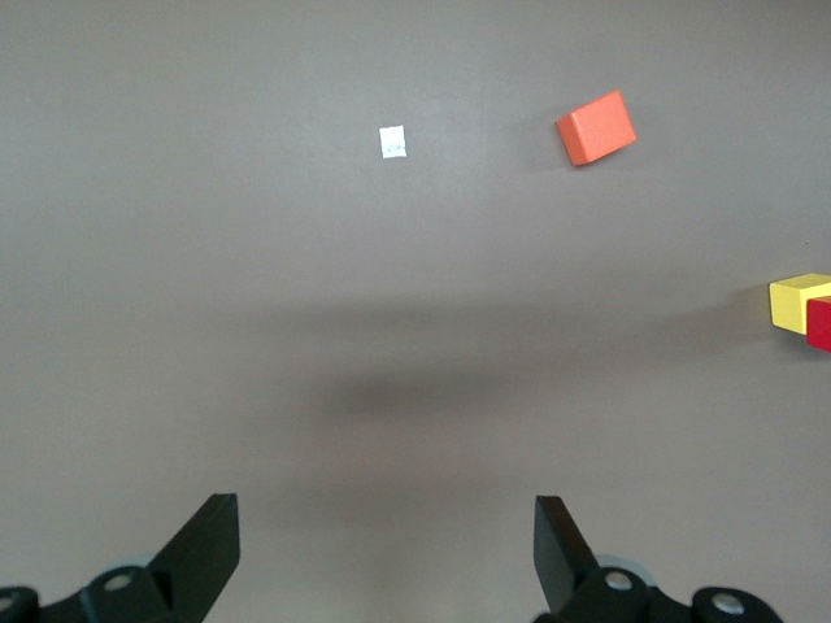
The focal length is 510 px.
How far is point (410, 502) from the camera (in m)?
0.604
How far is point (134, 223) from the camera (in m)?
0.532
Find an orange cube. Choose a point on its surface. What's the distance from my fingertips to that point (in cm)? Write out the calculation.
Where the fingertips would meet: at (387, 507), depth ≈ 16.4 cm
Orange cube: at (597, 126), depth ≈ 48.1 cm
Ahead = object depth - fingertip depth = 48.1 - 16.4 = 31.7 cm
Right of the fingertips ≈ 18.2 cm
Down from the fingertips ≈ -24.6 cm
Total distance = √(ahead² + right² + down²) = √(31.7² + 18.2² + (-24.6)²) = 44.1 cm
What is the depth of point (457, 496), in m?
0.603
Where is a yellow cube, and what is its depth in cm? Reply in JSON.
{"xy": [797, 303], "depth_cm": 52.0}
